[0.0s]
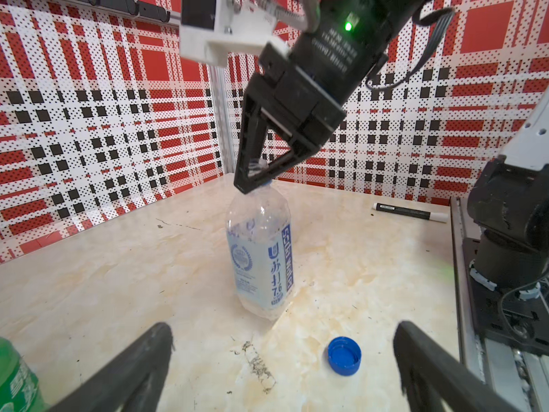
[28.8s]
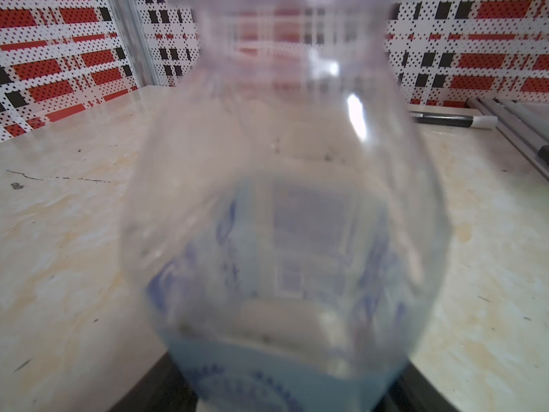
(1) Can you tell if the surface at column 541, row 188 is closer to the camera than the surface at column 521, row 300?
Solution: no
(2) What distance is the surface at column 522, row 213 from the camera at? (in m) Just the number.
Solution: 0.198
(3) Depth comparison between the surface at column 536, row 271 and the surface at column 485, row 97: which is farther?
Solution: surface at column 485, row 97
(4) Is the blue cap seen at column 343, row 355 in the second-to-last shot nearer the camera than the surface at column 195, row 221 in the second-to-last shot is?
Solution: yes
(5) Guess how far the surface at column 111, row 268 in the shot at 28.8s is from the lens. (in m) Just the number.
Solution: 0.177
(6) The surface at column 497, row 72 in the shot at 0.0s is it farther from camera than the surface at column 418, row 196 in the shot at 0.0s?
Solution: no
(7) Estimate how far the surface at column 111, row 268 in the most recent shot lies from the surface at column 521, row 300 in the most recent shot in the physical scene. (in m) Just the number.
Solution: 0.279
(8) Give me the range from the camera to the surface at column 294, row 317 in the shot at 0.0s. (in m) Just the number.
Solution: 0.288
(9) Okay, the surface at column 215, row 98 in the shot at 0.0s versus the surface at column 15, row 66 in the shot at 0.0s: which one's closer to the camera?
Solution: surface at column 15, row 66 in the shot at 0.0s
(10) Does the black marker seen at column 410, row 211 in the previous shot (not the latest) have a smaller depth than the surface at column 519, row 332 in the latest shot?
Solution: no
